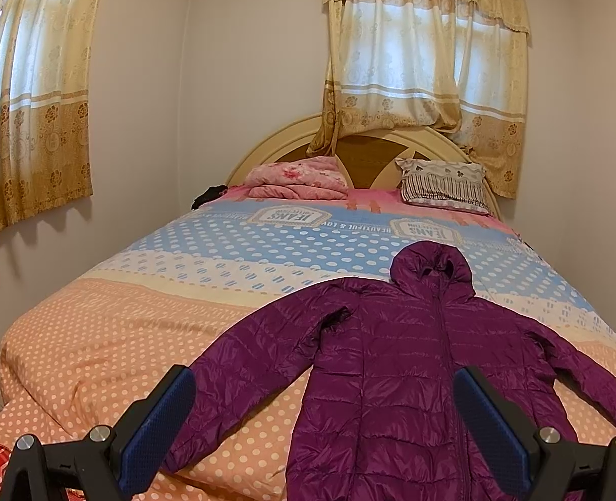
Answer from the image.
Find the distance between point (x=290, y=133) and the camera. [m] Leave out the unit. 2.04
Could you estimate how far point (x=190, y=189) is from the camera, in m? Leave out the unit. 2.37
Answer this for the image: point (x=231, y=223) closer to the camera than point (x=371, y=11)? yes
Estimate the real-world distance between point (x=190, y=189) and point (x=516, y=242). [m] Leave out the unit. 2.28
Length of the straight line joining point (x=144, y=264) and point (x=231, y=223), in m? Leave out the unit. 0.45
Which is further into the scene, point (x=516, y=242) or point (x=144, y=264)? point (x=516, y=242)
